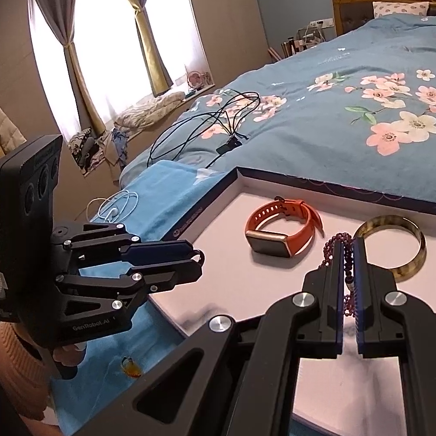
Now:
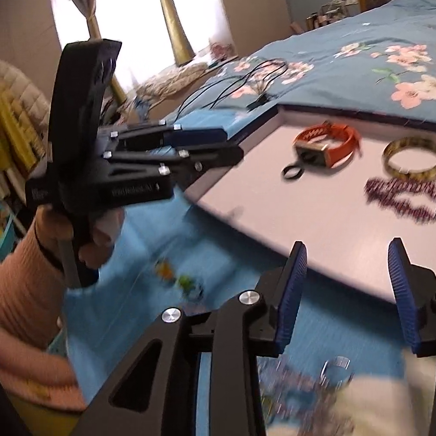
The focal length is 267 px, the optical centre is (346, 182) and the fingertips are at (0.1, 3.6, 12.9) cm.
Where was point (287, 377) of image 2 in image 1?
out of view
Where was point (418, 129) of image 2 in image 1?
[394, 207]
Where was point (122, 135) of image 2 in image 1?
[76, 243]
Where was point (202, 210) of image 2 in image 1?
[160, 313]
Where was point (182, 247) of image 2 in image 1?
[146, 344]
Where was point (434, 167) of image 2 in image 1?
[413, 260]
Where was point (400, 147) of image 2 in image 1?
[373, 228]
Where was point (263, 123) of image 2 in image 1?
[221, 193]
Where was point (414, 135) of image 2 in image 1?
[389, 213]
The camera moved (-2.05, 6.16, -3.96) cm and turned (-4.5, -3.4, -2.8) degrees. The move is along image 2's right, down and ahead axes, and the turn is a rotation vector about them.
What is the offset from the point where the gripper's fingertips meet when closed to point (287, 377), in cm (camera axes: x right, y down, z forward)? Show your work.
Same point in image 1: out of view, so can't triangulate
Estimated depth ≈ 13.1 cm
Right of the camera ≈ -3.7 cm
Down from the camera ≈ 12.1 cm
From the fingertips = (right, down, depth) - fingertips = (-3.7, 12.1, 13.1) - (0.1, 3.6, 12.9) = (-3.8, 8.5, 0.2) cm
Between the fingers? no
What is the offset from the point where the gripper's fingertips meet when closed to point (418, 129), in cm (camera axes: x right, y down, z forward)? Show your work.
Same point in image 1: (394, 207)
Lens distortion: small
Without the rotation = (394, 207) rotated by (4.5, 3.4, 2.8) degrees = (410, 189)
Parallax in y = 189 - 129 = 60 px
Pixels from centre = 189 - 182 = 7 px
Depth = (focal length × move down - pixels from centre × move ahead) / parallax = (267 × 6.16 - 7 × (-3.96)) / 60 = (1644.72 - (-27.72)) / 60 = 1672.44 / 60 = 27.9 cm
Right of the camera ≈ 7.8 cm
Down from the camera ≈ -5.8 cm
From the fingertips = (right, down, depth) - fingertips = (7.8, -5.8, 27.9) - (0.1, 3.6, 12.9) = (7.7, -9.4, 15.0) cm
Between the fingers? no
